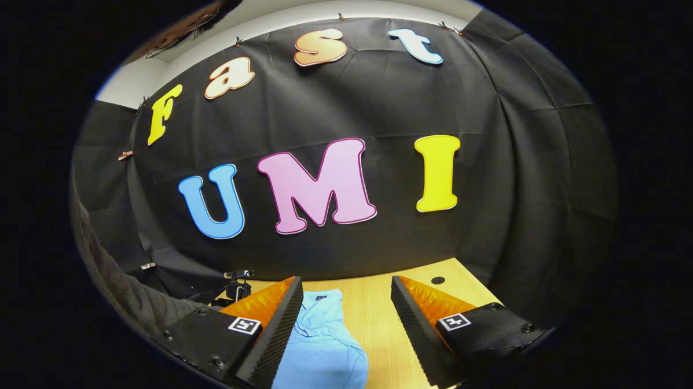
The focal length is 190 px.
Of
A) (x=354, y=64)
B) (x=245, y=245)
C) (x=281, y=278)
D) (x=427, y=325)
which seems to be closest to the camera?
(x=427, y=325)

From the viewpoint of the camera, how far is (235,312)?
7.1 cm

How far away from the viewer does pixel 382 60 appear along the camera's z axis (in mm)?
525

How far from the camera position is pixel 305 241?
653mm

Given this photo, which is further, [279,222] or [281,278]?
[281,278]

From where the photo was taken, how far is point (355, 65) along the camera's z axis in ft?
1.74

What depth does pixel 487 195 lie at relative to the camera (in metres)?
0.61

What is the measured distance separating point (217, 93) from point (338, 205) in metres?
0.73

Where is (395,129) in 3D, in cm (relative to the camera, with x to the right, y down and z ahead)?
(16.7, -25.1, 57.9)

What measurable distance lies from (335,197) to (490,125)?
2.424 ft

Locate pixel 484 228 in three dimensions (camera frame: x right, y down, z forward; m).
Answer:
(0.629, 0.173, 0.652)

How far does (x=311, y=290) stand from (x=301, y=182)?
0.52 m

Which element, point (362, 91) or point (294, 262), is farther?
point (294, 262)

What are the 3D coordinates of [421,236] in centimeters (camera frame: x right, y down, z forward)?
(29.6, 18.8, 66.8)

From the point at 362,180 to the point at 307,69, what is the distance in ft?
1.74

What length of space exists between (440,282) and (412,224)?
29.2 centimetres

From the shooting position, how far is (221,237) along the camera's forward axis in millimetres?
607

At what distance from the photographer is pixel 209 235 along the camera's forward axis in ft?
1.96

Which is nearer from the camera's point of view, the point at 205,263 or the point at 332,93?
the point at 332,93

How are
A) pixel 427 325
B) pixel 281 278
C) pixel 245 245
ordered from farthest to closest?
pixel 281 278, pixel 245 245, pixel 427 325

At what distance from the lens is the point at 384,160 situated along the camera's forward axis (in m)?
0.60

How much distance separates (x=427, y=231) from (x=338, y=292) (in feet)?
1.46

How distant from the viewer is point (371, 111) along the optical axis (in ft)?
1.86
